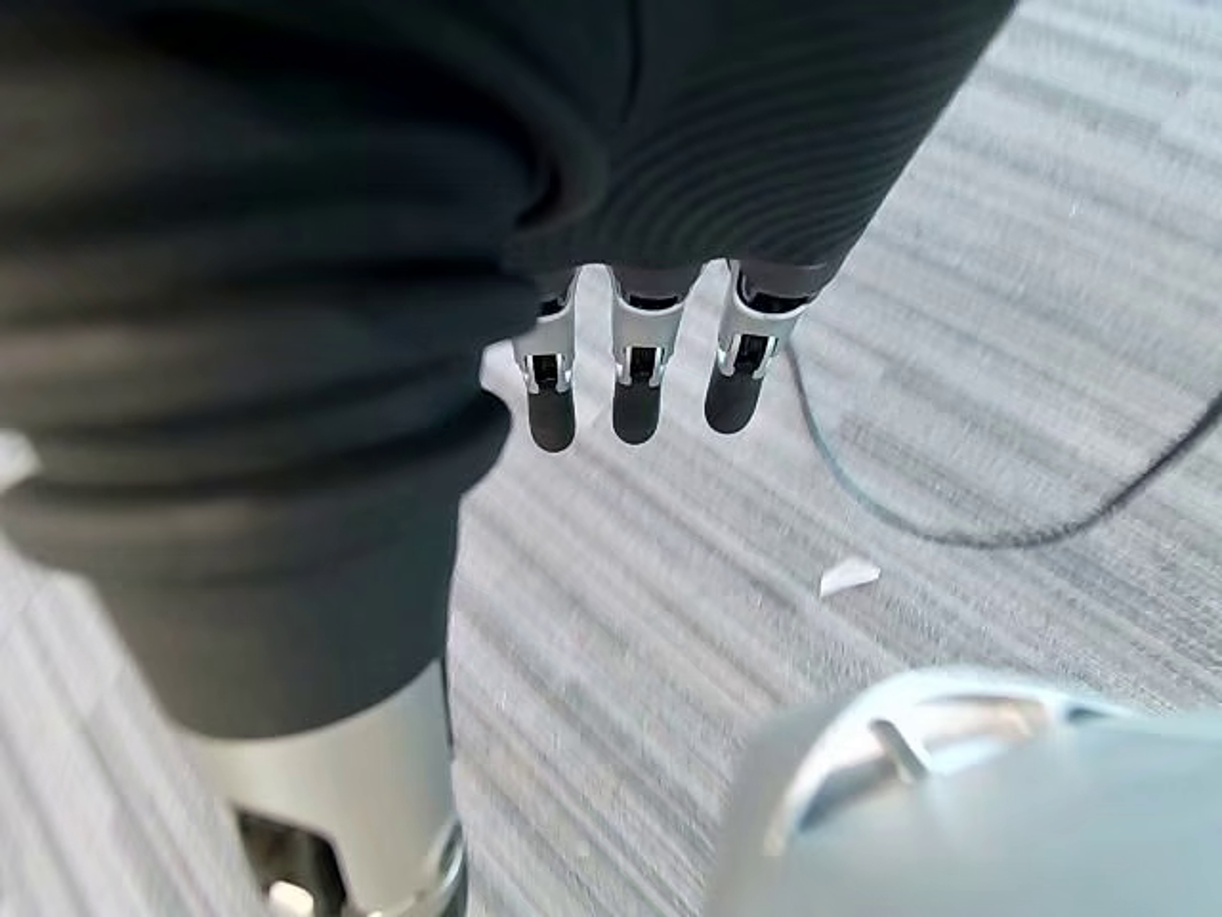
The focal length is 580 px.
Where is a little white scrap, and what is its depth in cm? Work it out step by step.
Pixel: (850, 575)
Opposite edges: (820, 583), (874, 565)
Size in the image = √((874 − 820)² + (583 − 565)²) = 57 px
Real size ≈ 4.9 cm
Depth = focal length × real size ÷ size in the image = 580 × 4.9 ÷ 57 = 49.9 cm
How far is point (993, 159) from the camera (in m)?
0.561
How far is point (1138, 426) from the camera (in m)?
0.479
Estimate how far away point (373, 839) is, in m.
0.062
